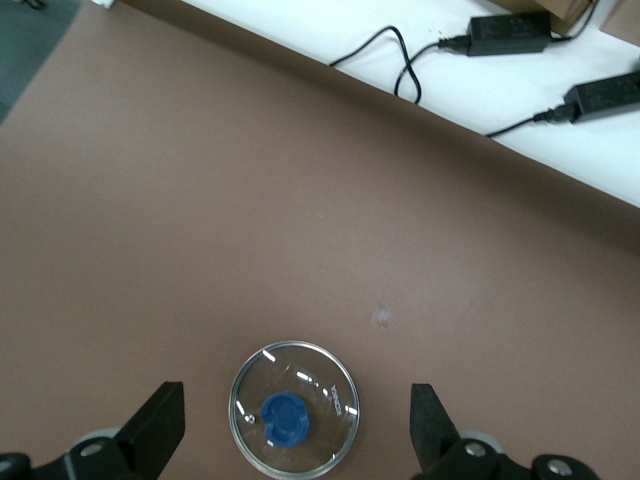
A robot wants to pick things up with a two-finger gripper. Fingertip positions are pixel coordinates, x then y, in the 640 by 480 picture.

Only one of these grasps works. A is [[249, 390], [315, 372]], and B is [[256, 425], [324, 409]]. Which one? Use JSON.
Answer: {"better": "B", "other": "slips"}

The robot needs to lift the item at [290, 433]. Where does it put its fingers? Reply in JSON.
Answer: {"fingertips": [[265, 390], [314, 436]]}

